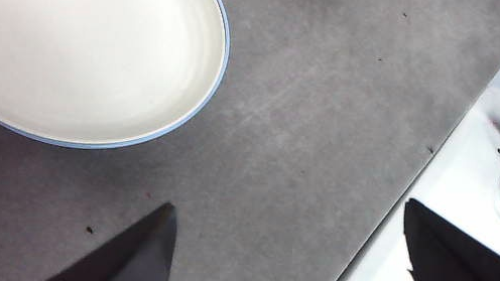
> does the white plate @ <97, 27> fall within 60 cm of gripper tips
Yes
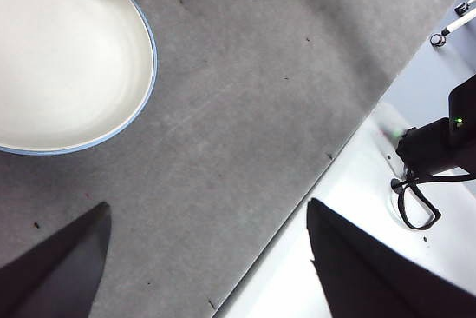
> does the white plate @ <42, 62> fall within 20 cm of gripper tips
No
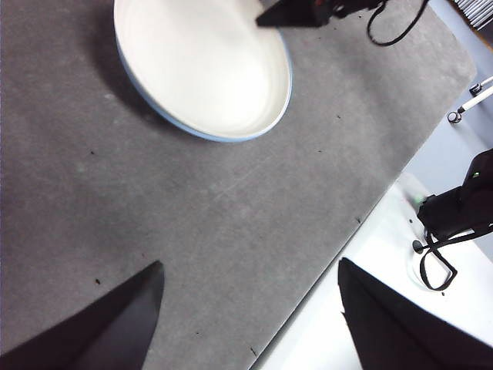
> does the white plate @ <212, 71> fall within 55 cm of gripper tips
Yes
